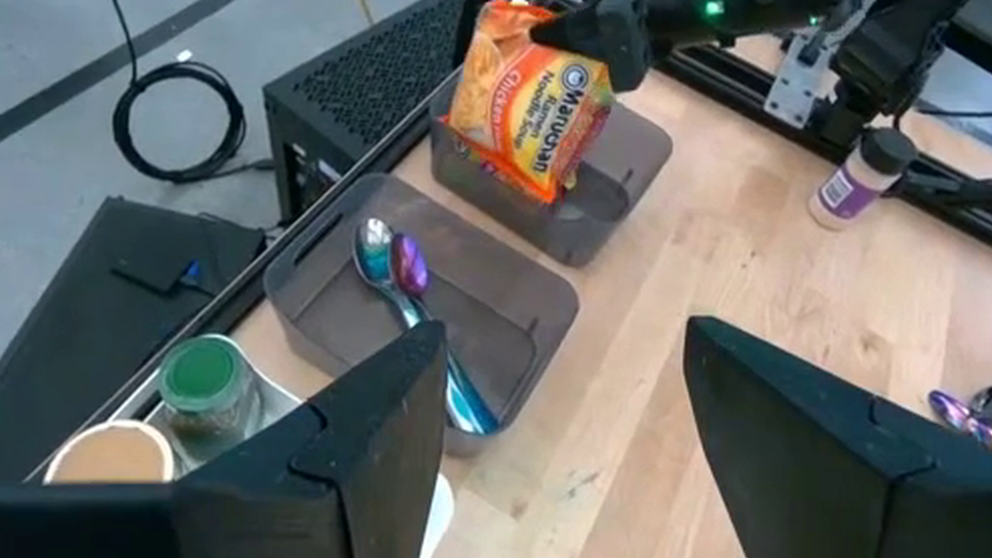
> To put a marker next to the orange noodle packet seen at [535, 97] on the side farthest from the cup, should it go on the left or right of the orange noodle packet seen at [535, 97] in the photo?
right
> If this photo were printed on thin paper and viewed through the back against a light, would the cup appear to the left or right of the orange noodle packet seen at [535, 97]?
right
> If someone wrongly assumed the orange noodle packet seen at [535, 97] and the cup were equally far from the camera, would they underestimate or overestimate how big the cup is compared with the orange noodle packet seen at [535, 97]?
overestimate
